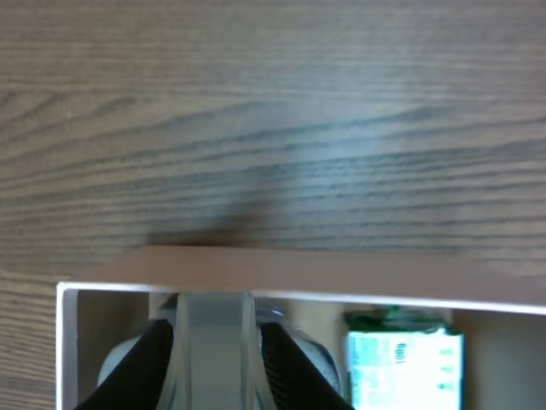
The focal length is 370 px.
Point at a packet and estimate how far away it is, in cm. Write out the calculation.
Pixel: (402, 365)
Endpoints: (347, 358), (462, 358)
Apparent size = 462 - 347 = 115 px
Physical size ≈ 5.6 cm
Depth = focal length · physical size / apparent size = 370 · 5.6 / 115 = 18.0 cm
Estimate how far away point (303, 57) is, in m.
0.22
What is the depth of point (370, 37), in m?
0.21
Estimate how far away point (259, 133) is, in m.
0.23
